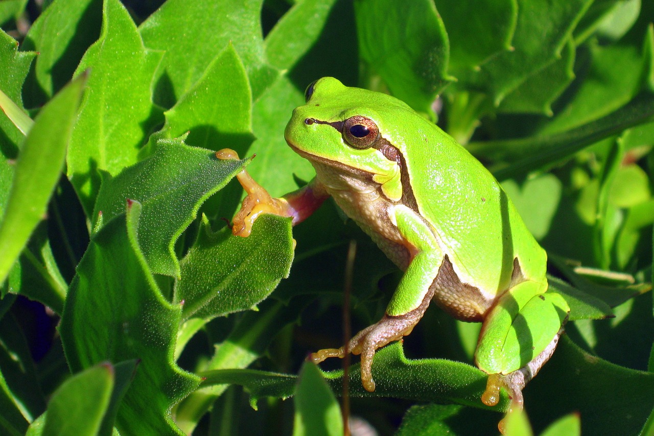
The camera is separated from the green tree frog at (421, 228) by 0.113 m.
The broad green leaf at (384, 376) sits 0.093 m from the camera.
